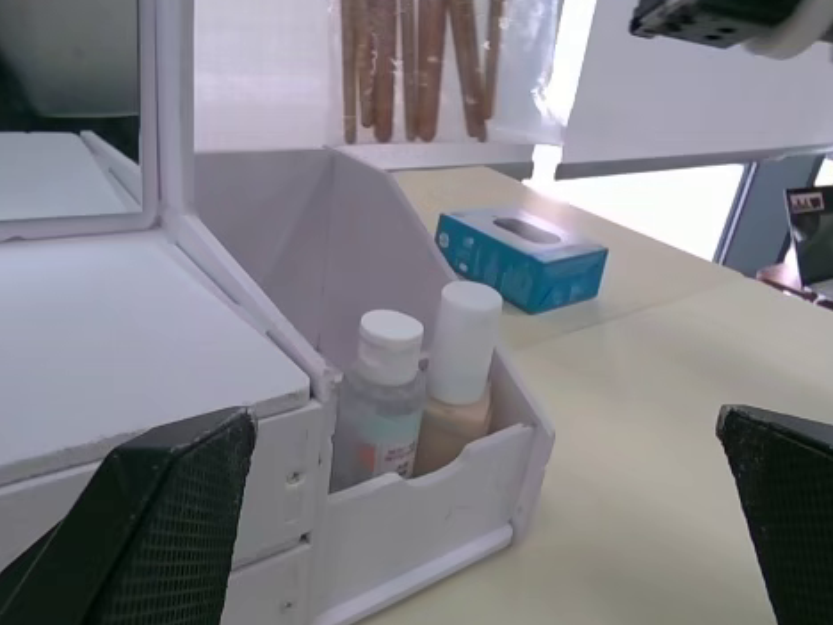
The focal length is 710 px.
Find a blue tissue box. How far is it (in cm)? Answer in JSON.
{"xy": [520, 255], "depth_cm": 54.3}
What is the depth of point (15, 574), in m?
0.062
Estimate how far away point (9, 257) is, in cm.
24.1
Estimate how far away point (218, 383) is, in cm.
19.4
